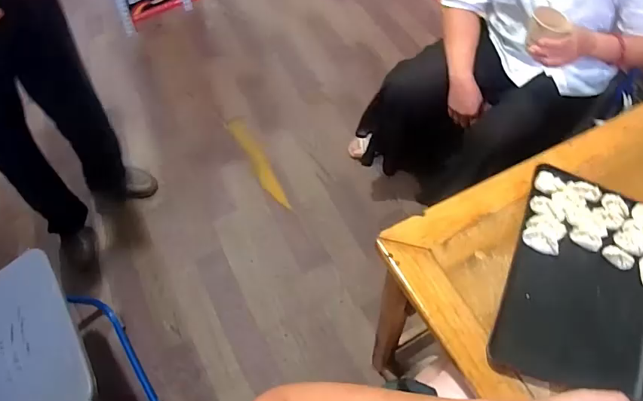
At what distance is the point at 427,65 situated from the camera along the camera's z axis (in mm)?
1012

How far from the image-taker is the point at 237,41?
1748mm

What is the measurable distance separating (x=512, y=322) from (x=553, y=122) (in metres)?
0.612

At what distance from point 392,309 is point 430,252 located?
306 millimetres

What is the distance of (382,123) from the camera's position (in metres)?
1.115

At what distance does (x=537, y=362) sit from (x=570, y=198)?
0.240 meters

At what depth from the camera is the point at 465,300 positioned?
0.537 meters

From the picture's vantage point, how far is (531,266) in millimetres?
555

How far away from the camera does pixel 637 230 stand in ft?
1.810

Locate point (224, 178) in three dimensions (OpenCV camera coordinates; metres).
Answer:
(-0.310, -0.071, 1.453)

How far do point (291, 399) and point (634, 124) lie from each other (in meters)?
0.744

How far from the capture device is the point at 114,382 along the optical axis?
1051 millimetres

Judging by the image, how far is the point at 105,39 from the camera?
1890 mm

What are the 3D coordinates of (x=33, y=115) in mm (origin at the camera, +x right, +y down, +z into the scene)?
(-756, -224, 1017)

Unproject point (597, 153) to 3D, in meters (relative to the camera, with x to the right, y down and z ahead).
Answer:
(0.438, -0.083, 0.649)

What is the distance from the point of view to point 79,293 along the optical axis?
1237 mm
